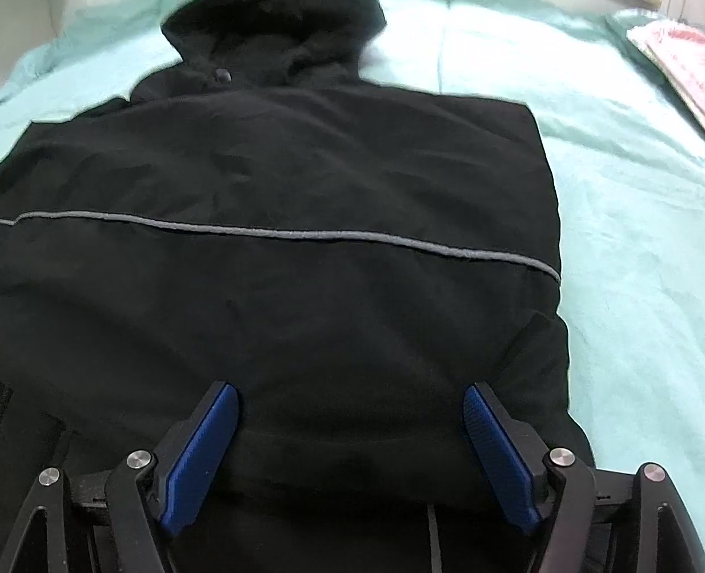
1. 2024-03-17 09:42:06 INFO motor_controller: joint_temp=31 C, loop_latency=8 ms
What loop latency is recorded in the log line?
The recorded loop latency is 8 ms.
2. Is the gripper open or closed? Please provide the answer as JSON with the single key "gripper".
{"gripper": "open"}
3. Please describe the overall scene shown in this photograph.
A black garment with a high collar and a thin grey line across it lies on a pale turquoise sheet. Two dark gripper fingers with blue pads extend into view from the bottom of the image. Part of a pink and white patterned item is visible in the upper right corner.
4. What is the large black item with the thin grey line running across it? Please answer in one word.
Jacket
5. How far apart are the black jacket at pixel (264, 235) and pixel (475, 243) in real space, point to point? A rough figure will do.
0.09 metres
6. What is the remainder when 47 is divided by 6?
The remainder is 5.
